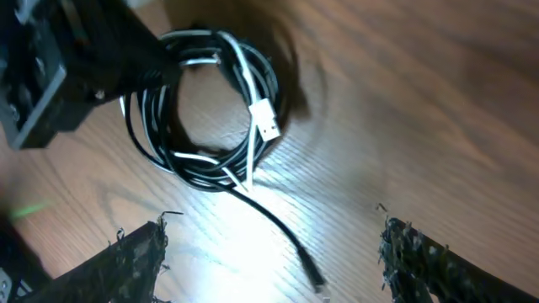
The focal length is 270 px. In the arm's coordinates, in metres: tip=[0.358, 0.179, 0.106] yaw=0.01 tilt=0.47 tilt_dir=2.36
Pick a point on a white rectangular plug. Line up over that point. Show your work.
White rectangular plug: at (269, 120)
Going straight down, the gripper lands at: (319, 182)
Gap right in the picture ~ -0.029 m
Gap up in the picture ~ 0.045 m
Picture right, in the arm's axes = (cos(yaw), sin(yaw)) = (cos(0.01), sin(0.01)) = (1.000, 0.010)
Picture up, in the arm's axes = (-sin(yaw), cos(yaw)) = (-0.010, 1.000)
Move = gap right * picture right + gap up * picture up = -0.029 * (1.000, 0.010) + 0.045 * (-0.010, 1.000) = (-0.029, 0.045) m
New position = tip + move = (0.358, 0.179) + (-0.029, 0.045) = (0.329, 0.224) m
Distance to move = sqrt((-0.029)**2 + 0.045**2) = 0.054 m
Lined up before moving (within 0.02 m)? 0.054 >= 0.02, so no
